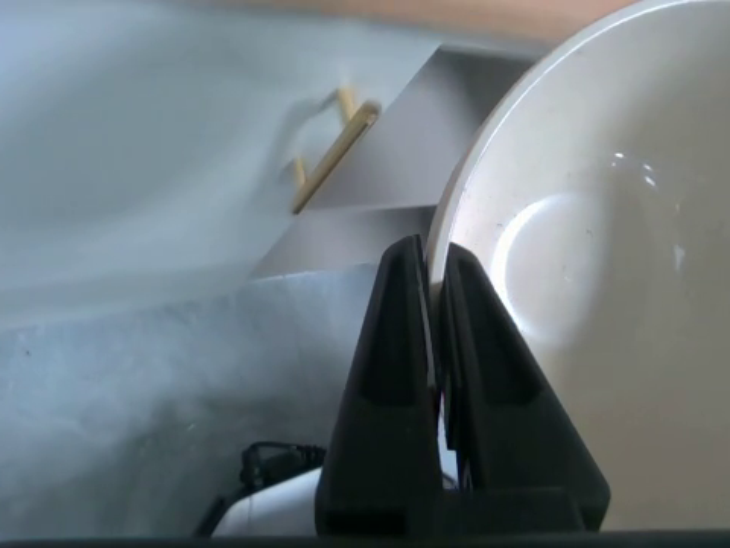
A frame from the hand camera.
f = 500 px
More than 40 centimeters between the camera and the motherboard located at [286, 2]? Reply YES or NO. I don't see the motherboard anywhere in the frame.
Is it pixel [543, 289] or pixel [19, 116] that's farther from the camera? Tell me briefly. When pixel [543, 289] and pixel [19, 116] are compared by camera distance, the farther is pixel [19, 116].
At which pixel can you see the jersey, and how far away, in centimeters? I can't see the jersey here.
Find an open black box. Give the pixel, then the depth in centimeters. I don't see an open black box.
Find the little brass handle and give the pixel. [335, 151]
